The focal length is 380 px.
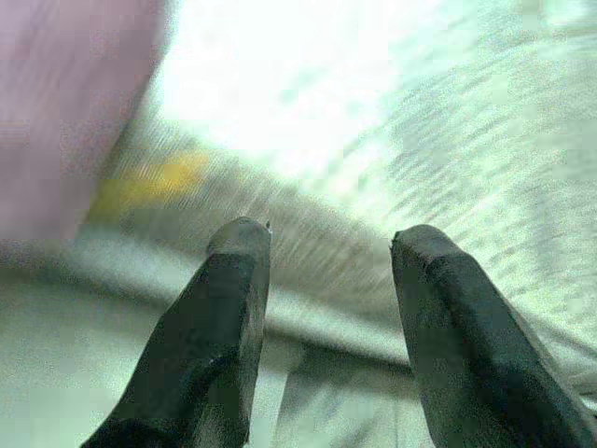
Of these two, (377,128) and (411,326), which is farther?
(377,128)

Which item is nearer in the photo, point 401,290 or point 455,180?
point 401,290

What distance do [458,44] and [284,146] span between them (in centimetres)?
19.4

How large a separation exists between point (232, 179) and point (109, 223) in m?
0.057

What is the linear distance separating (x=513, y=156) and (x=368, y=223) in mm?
180

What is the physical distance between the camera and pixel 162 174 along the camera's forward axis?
0.144m

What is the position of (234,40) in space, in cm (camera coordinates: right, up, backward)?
(-2.8, 7.8, -16.5)

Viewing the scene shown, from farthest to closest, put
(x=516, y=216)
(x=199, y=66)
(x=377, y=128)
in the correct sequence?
(x=516, y=216) > (x=377, y=128) > (x=199, y=66)

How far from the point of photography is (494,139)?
289 mm

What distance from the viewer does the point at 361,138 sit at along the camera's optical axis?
0.664ft

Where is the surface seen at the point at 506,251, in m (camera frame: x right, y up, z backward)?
(0.147, -0.021, -0.270)

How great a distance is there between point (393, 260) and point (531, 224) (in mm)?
246

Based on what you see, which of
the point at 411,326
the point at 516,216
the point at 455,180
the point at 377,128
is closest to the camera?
the point at 411,326

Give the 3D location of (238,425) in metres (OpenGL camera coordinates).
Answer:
(-0.011, -0.036, -0.068)

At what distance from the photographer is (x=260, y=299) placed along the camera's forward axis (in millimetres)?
81

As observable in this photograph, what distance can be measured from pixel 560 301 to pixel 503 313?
30.1cm

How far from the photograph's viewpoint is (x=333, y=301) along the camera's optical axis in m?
0.220

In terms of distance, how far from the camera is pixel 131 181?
14.3 centimetres

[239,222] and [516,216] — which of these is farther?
[516,216]

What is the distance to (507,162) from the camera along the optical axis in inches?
11.60

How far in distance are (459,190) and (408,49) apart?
9.7 cm

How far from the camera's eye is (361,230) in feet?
0.627

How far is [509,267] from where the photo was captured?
0.881ft
